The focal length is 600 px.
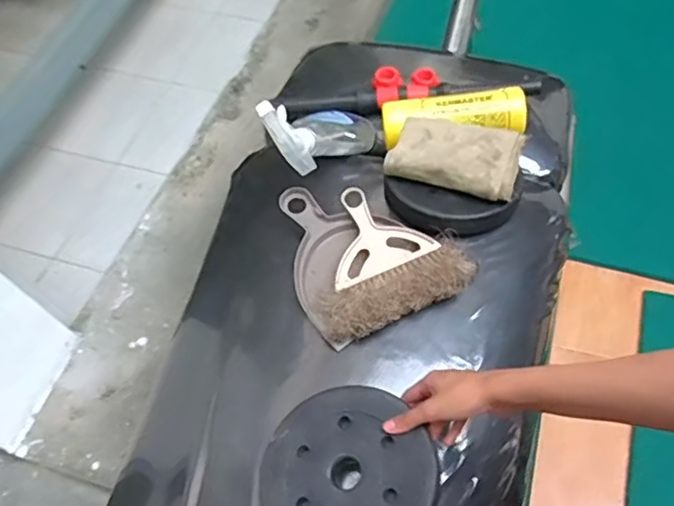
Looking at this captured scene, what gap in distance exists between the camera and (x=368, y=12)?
1977 millimetres

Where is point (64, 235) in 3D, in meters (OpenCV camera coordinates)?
(-0.841, -0.045, 1.978)

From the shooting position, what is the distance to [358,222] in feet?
2.39

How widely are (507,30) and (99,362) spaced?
169.5 centimetres

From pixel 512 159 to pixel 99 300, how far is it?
3.714 ft

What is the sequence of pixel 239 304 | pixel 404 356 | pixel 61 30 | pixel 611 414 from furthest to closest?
1. pixel 61 30
2. pixel 239 304
3. pixel 404 356
4. pixel 611 414

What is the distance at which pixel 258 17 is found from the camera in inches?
100.09

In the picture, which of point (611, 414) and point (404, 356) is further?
point (404, 356)

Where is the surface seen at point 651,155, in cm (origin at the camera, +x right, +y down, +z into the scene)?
(110.1, -33.7, 206.1)

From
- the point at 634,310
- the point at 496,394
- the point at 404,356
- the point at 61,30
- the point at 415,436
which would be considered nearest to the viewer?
the point at 496,394

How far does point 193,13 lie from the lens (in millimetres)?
2498

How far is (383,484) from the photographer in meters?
0.54

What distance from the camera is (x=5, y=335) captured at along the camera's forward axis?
48.92 inches

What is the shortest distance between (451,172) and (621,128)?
1650mm

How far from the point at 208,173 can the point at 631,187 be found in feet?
4.77

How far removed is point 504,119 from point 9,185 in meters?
1.93

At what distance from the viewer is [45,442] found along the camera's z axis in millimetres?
1313

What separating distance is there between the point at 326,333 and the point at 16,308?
0.87 meters

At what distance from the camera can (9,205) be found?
213.3cm

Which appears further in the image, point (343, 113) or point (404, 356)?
point (343, 113)

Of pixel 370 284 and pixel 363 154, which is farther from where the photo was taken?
pixel 363 154

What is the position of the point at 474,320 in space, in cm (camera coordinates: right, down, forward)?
(16.1, 7.9, 68.5)

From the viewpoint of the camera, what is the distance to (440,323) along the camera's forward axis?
2.210 feet
